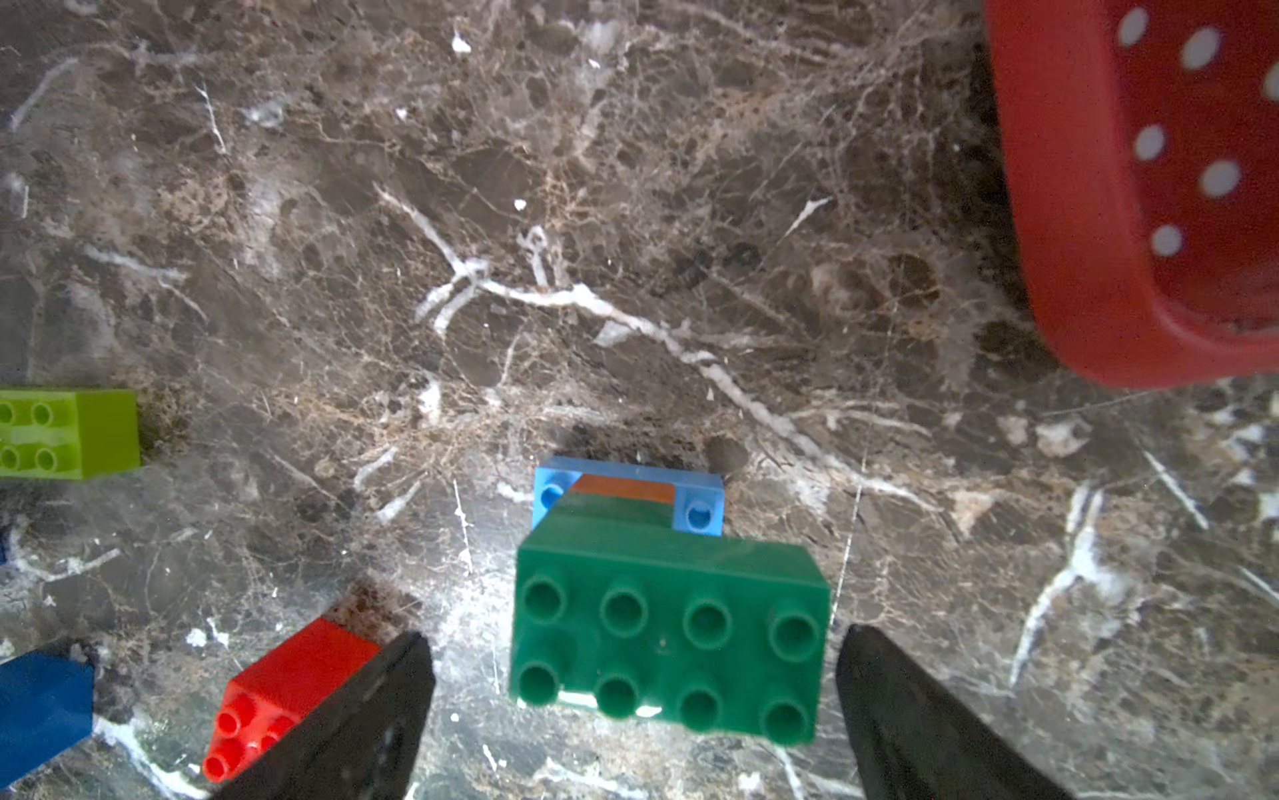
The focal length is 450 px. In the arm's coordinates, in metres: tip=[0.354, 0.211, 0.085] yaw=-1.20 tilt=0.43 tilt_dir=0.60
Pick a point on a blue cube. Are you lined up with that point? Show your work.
Blue cube: pixel (699, 487)
Spot straight below the gripper: (640, 653)
Error right in the image ≈ 0.014 m
Error up in the image ≈ 0.019 m
Image right, in the arm's axes = (cos(yaw), sin(yaw)) = (cos(-1.20), sin(-1.20)) = (0.362, -0.932)
Image up, in the arm's axes = (-sin(yaw), cos(yaw)) = (0.932, 0.362)
Move = error right * image right + error up * image up = 0.014 * (0.362, -0.932) + 0.019 * (0.932, 0.362) = (0.023, -0.006) m
Goal = tip + move = (0.354, 0.211) + (0.023, -0.006) = (0.377, 0.205) m
Length of the move = sqrt(0.023^2 + (-0.006)^2) = 0.024 m
Lined up (within 0.02 m)? 0.024 >= 0.02, so no
